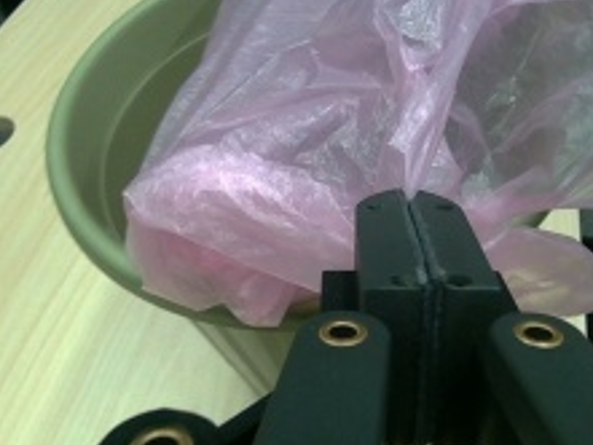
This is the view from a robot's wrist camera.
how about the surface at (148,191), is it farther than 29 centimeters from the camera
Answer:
No.
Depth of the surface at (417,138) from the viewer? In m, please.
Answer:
0.131 meters.
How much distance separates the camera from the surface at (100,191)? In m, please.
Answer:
0.256 meters.
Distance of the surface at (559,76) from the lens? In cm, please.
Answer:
15.6 centimeters.
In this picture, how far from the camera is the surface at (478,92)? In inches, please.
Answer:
6.3 inches.
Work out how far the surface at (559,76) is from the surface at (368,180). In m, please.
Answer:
0.066 meters.
